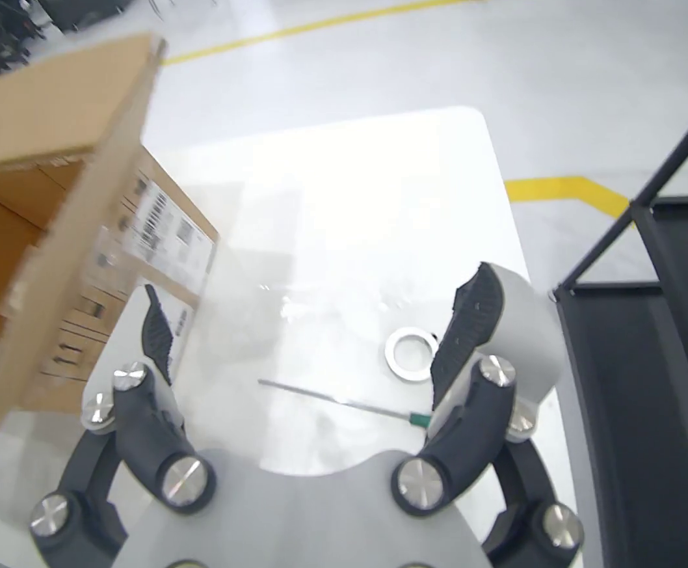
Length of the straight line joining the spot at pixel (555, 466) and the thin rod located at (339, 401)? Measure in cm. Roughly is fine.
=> I'd say 19 centimeters.
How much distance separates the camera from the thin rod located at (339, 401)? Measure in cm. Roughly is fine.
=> Somewhere near 30 centimeters.
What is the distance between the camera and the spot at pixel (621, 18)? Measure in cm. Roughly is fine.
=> The depth is 144 centimeters.
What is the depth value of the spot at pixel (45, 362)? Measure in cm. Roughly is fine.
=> Depth: 19 centimeters.
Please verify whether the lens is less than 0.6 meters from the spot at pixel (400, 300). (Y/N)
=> Y
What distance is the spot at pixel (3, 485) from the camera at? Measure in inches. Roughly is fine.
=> Depth: 12 inches.
